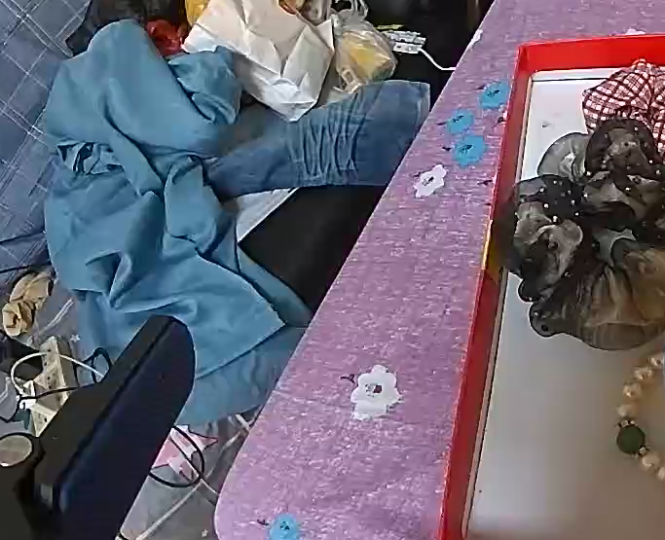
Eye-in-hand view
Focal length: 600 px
What's the range from the camera to point (343, 304)? A rough figure will do. Answer: approximately 321 mm
Compute the depth of point (288, 328) in camera coordinates. A rough figure will do. Answer: approximately 801 mm
How much more depth does point (95, 188) have than point (137, 470)? A rough figure will do. Answer: approximately 790 mm
Camera-to-point (486, 150) range? A rough figure will do. Answer: approximately 319 mm
How far off is point (486, 150) from point (137, 470)? A rough figure will do. Answer: approximately 273 mm
Looking at this photo, is point (558, 59) or point (50, 162) farther from where the picture was taken? Answer: point (50, 162)
Compute the norm of the vector from point (343, 304) to point (558, 59). A rough figure will do. Answer: approximately 179 mm
What's the spatial distance between point (50, 162) and point (288, 328)? A rough figure will do. Answer: approximately 592 mm
